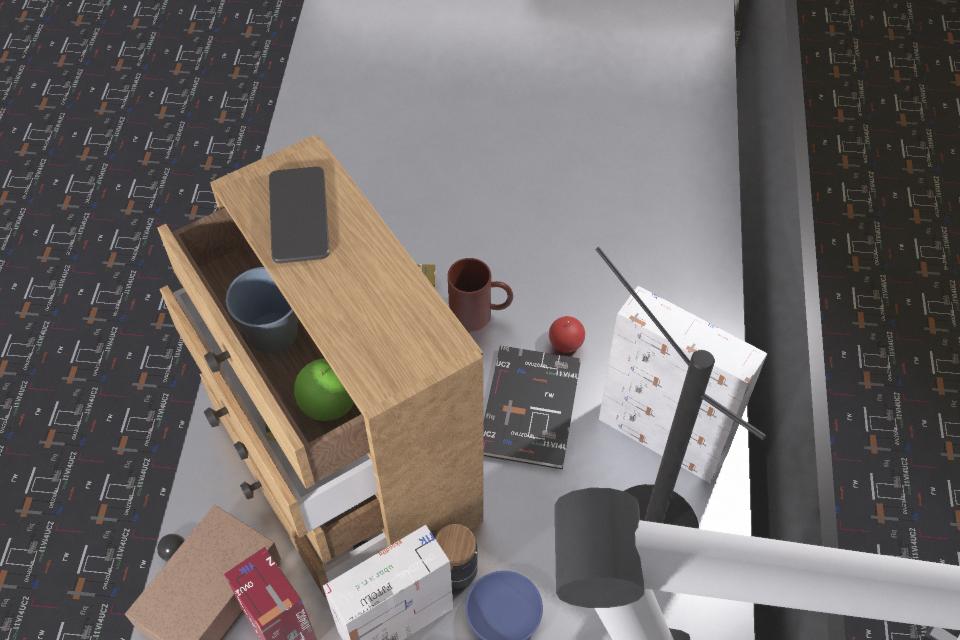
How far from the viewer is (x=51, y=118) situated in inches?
131.96

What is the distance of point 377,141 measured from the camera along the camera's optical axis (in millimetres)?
2150

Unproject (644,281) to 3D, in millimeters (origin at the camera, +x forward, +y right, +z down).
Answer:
(1970, 284, -67)

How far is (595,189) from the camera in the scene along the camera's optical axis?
208.4 centimetres

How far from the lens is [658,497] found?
5.220 feet

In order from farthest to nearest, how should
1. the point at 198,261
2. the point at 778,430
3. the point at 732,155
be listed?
the point at 732,155
the point at 778,430
the point at 198,261

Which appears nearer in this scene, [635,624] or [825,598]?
[825,598]

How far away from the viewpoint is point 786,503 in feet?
5.392

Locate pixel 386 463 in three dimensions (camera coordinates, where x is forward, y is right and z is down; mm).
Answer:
(1391, -114, 175)

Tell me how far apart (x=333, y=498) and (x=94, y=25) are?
263.6 centimetres

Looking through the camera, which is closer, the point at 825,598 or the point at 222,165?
the point at 825,598

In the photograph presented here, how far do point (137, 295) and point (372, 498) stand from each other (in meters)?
1.617

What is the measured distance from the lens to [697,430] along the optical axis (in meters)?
1.666

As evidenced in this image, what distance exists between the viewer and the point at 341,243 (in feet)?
4.663

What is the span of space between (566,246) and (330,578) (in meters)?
0.735

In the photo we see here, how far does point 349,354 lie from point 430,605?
1.456 ft

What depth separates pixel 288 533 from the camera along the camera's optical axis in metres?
1.676
